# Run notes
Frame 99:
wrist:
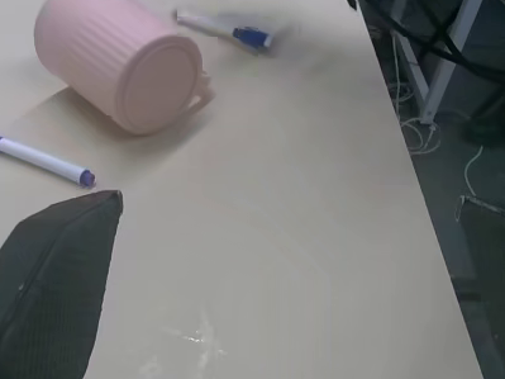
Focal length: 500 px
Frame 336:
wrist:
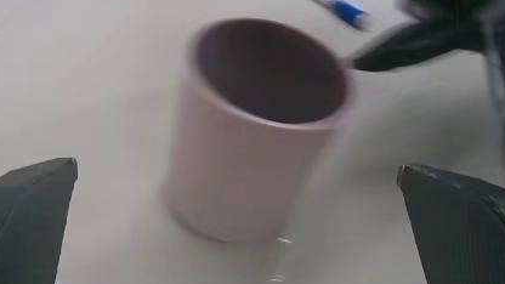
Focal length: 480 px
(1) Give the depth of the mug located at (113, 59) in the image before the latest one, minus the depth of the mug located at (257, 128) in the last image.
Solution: 4.3 inches.
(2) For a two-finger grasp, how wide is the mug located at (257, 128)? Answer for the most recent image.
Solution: Approx. 2.6 inches.
